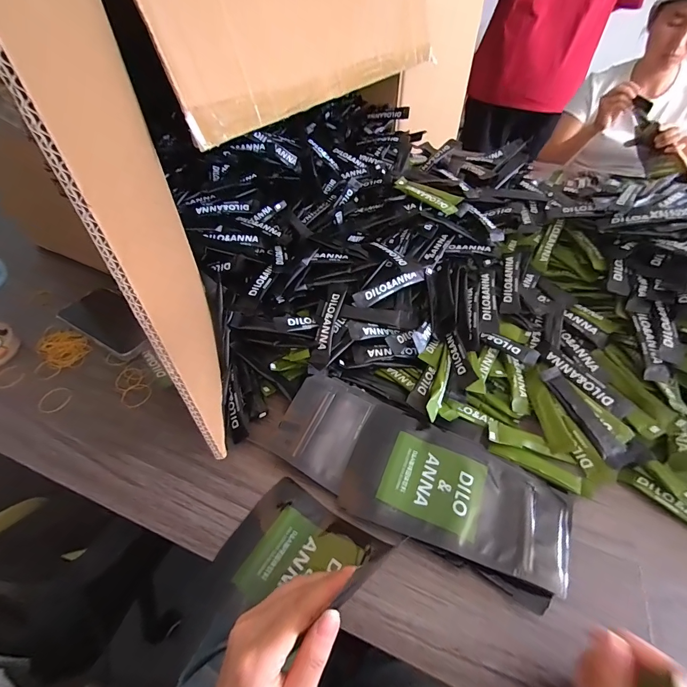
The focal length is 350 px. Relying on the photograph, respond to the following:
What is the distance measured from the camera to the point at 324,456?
36.8 centimetres

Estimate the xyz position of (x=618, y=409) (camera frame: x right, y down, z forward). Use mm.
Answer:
(313, 75, 395)

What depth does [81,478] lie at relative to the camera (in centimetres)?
37.6

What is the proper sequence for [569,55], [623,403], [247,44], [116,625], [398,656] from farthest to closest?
1. [569,55]
2. [116,625]
3. [623,403]
4. [247,44]
5. [398,656]

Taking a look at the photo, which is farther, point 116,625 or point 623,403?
point 116,625

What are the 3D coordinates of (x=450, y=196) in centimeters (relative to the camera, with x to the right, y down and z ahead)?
(16.9, -23.3, 54.9)

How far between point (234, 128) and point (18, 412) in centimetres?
40.6

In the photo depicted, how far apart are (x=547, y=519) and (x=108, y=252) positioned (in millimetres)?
412

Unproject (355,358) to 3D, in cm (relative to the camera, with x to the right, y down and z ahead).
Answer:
(1.5, 1.8, 43.0)

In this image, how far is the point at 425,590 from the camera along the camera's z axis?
0.30 metres

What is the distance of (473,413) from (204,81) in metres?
0.44

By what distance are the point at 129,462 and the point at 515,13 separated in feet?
5.99

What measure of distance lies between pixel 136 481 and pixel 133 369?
15.6 centimetres

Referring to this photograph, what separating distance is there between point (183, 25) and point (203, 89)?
0.04m

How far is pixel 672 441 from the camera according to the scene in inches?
14.80

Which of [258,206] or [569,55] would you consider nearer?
[258,206]

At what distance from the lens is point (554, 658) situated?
10.72 inches

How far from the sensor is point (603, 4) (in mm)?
1239

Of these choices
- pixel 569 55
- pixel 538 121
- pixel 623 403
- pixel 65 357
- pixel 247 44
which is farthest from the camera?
pixel 538 121

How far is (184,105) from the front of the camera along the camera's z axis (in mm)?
300

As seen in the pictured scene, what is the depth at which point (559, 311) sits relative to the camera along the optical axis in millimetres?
460

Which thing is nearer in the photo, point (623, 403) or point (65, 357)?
point (623, 403)

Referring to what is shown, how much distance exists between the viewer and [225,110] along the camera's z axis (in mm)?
337
